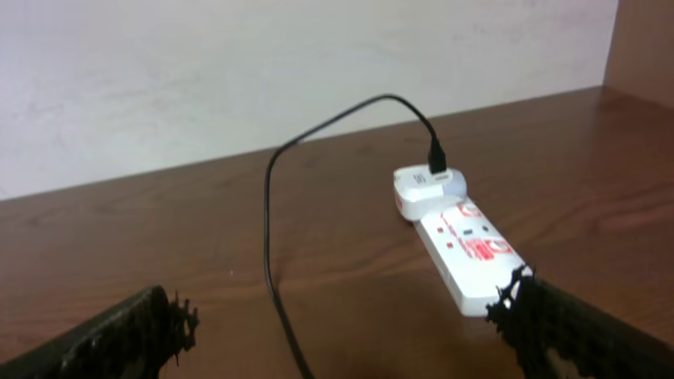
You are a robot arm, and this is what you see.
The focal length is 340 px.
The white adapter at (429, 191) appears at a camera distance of 33.5 centimeters.
